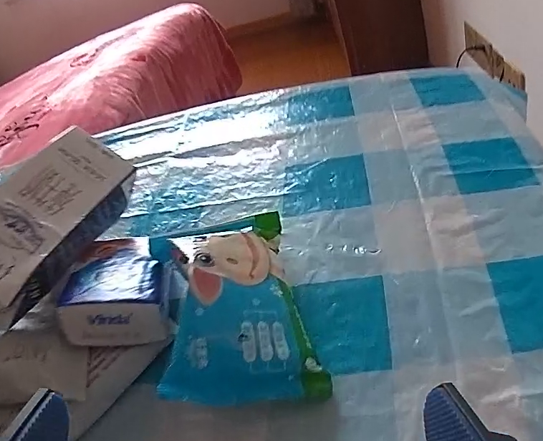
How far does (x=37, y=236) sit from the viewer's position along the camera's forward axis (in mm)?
210

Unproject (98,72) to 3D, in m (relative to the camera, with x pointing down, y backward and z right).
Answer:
(-0.405, -1.071, -0.453)

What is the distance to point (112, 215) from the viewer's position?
25.8 centimetres

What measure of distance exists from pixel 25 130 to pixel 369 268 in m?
0.96

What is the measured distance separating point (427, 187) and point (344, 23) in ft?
4.54

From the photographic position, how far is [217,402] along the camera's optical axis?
0.17 meters

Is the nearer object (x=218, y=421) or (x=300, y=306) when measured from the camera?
(x=218, y=421)

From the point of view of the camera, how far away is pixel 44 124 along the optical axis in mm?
875

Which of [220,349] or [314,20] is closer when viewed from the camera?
[220,349]

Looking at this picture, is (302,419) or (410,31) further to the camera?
(410,31)

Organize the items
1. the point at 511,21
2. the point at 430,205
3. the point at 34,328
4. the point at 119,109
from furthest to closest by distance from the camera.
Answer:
1. the point at 119,109
2. the point at 511,21
3. the point at 430,205
4. the point at 34,328

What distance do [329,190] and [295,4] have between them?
7.901 feet

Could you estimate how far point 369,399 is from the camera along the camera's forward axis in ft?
0.56

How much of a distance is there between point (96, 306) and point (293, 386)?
0.10m

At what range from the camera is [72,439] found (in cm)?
18.1

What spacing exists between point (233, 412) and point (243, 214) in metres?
0.13

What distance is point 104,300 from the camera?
193 millimetres

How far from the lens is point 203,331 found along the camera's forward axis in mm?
176

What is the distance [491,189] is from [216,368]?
0.19m

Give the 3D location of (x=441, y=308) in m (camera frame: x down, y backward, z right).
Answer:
(0.040, -0.195, 0.081)

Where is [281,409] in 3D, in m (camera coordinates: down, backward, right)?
(0.081, -0.178, 0.005)

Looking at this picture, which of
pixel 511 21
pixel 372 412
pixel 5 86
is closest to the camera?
pixel 372 412

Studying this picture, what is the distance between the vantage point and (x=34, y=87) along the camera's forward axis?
1334 millimetres
